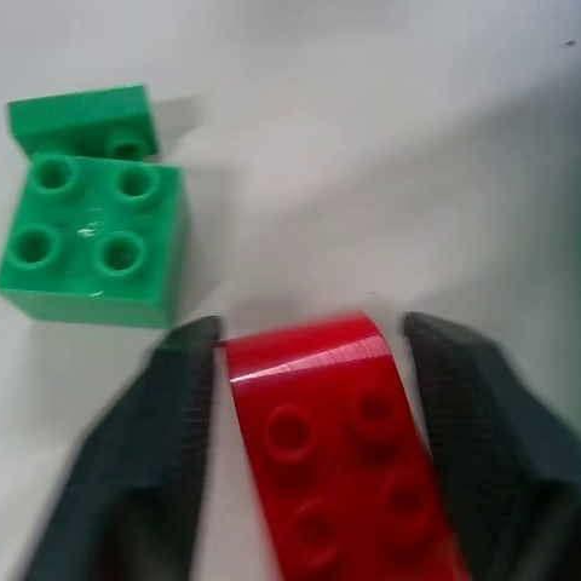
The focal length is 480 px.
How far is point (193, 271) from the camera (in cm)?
11.7
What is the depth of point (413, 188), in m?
0.13
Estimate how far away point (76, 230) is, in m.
0.10
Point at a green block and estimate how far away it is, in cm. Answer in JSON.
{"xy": [95, 248], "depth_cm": 9.5}
